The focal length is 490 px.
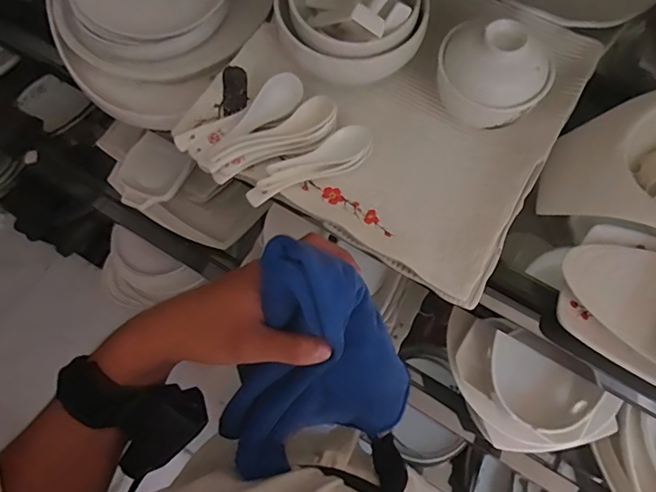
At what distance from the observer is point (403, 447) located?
102.7 centimetres

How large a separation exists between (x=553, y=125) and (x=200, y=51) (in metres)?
0.402

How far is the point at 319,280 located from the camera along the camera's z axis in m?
0.286

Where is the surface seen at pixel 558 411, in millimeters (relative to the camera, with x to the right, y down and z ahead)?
(289, 208, 598)

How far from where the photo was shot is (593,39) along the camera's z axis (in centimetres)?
51.4

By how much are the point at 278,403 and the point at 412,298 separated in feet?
1.643

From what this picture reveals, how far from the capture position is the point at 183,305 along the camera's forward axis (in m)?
0.337

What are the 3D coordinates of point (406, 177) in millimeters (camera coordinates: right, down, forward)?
(81, -70, 497)

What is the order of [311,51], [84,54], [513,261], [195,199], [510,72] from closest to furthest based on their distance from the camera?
[510,72] → [311,51] → [84,54] → [513,261] → [195,199]

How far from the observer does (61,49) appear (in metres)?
0.538

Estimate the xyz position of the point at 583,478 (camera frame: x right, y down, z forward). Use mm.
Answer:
(445, 405, 829)

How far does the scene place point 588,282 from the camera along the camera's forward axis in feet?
1.488

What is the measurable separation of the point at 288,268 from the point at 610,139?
1.226 ft

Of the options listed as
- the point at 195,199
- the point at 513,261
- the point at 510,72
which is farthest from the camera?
the point at 195,199

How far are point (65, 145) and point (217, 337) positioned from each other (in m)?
0.797

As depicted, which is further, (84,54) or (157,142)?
(157,142)

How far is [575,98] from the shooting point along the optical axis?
48.7cm

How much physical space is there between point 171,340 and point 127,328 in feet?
0.108

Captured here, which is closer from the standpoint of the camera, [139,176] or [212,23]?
[212,23]

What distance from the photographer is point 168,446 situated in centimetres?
35.3

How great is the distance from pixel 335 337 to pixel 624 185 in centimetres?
34.3

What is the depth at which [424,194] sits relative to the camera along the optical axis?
1.593 feet

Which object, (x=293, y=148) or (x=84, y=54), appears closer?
(x=293, y=148)
